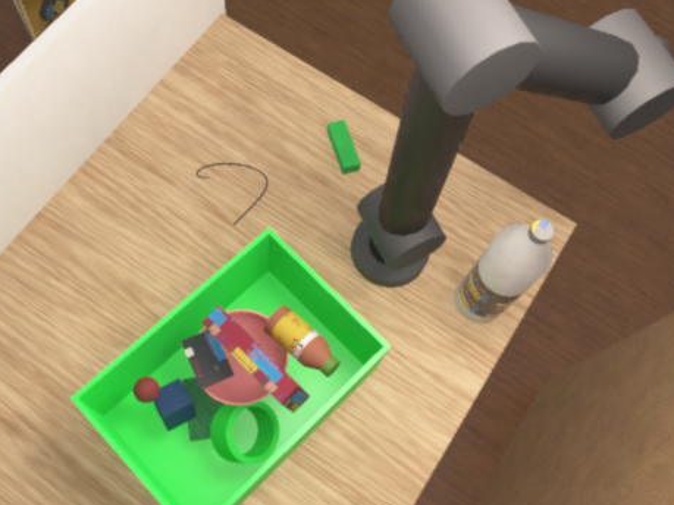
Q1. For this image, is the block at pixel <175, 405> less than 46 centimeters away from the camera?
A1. No.

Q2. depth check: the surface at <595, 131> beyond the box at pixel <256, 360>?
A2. Yes.

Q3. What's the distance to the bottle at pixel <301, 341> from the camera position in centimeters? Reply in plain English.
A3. From where the picture was taken, the bottle at pixel <301, 341> is about 102.4 centimeters away.

